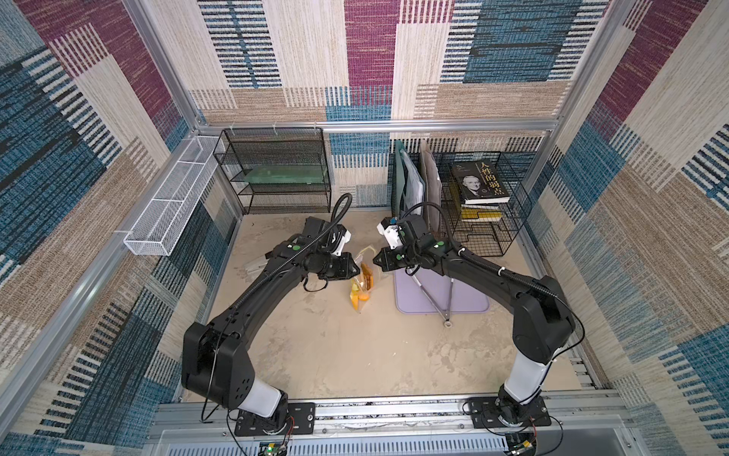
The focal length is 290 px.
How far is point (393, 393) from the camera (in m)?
0.792
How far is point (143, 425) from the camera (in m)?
0.725
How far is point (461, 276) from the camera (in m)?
0.604
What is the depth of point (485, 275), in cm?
55.4
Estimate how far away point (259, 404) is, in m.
0.577
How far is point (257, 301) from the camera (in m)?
0.488
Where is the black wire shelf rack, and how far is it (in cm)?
(272, 170), 98.8 cm
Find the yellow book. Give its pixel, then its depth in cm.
(477, 212), 92.3 cm
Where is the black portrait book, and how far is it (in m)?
(479, 182), 0.996 m
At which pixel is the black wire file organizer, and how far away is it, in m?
(492, 194), 0.954 m
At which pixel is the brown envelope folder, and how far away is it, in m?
(431, 192), 1.024 m
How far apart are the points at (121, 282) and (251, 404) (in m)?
0.427
